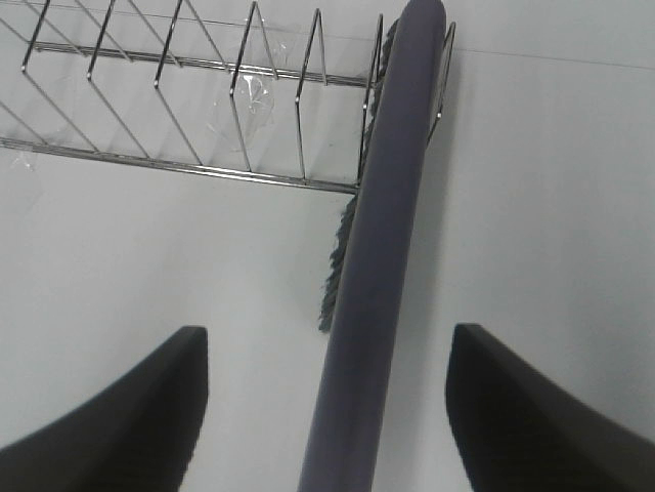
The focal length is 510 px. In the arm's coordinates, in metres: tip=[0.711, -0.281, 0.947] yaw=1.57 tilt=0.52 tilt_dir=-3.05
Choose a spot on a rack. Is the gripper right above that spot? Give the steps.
Rack: pixel (87, 149)
Spot straight below the gripper: (335, 334)
Offset right in the image ≈ -0.188 m
Offset up in the image ≈ 0.130 m
Image right, in the arm's axes = (cos(yaw), sin(yaw)) = (cos(1.57), sin(1.57)) = (0.001, 1.000)
Image up, in the arm's axes = (-sin(yaw), cos(yaw)) = (-1.000, 0.001)
Move = offset right · image right + offset up · image up = -0.188 · (0.001, 1.000) + 0.130 · (-1.000, 0.001) = (-0.130, -0.188) m
Target = tip + move = (0.711, -0.281) + (-0.130, -0.188) = (0.581, -0.469) m
Distance to move = √((-0.130)² + (-0.188)²) = 0.229 m
Lined up (within 0.02 m)? 0.229 ≥ 0.02, so no
